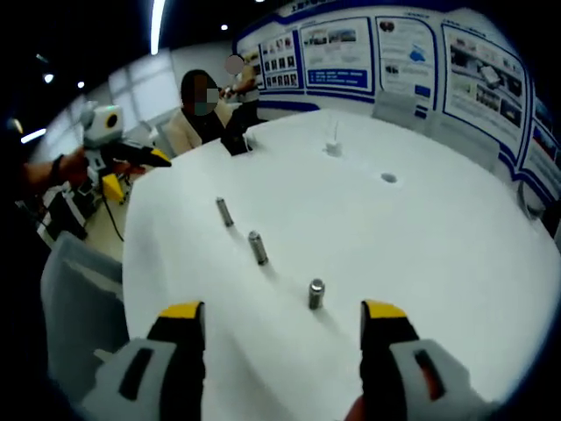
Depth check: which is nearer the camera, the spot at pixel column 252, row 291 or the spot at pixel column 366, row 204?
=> The spot at pixel column 252, row 291
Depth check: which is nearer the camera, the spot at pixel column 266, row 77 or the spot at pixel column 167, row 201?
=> The spot at pixel column 167, row 201
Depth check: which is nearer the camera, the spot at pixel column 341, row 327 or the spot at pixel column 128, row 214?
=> The spot at pixel column 341, row 327
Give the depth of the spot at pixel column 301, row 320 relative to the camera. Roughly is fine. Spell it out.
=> Nineteen centimetres
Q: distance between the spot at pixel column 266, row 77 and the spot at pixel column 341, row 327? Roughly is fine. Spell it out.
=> Three hundred eighty-nine centimetres
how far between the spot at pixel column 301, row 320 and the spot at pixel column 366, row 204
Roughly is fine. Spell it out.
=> Twenty-three centimetres
